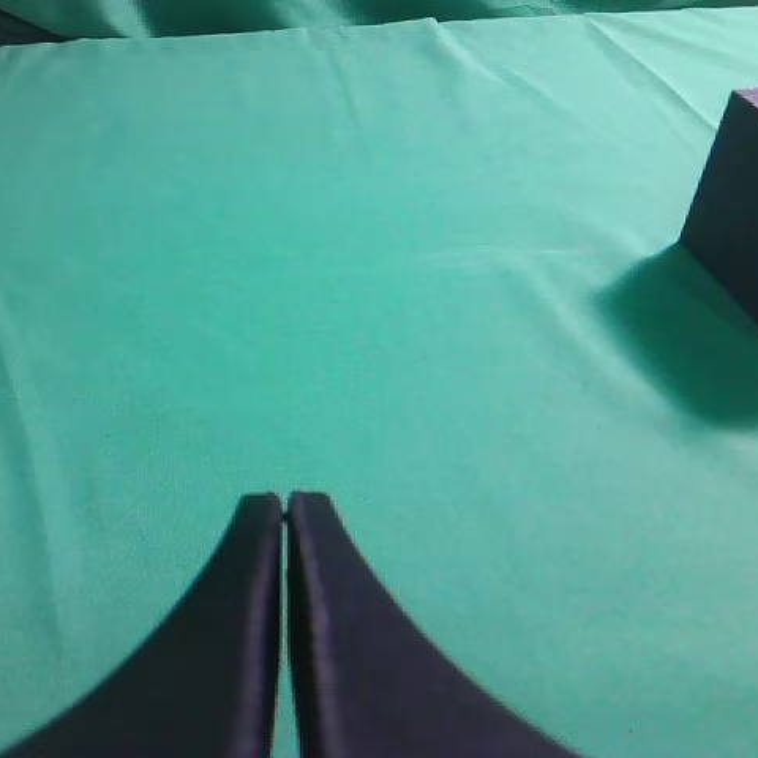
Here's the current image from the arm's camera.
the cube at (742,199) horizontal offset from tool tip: Right by 0.199 m.
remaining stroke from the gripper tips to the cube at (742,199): 0.242 m.
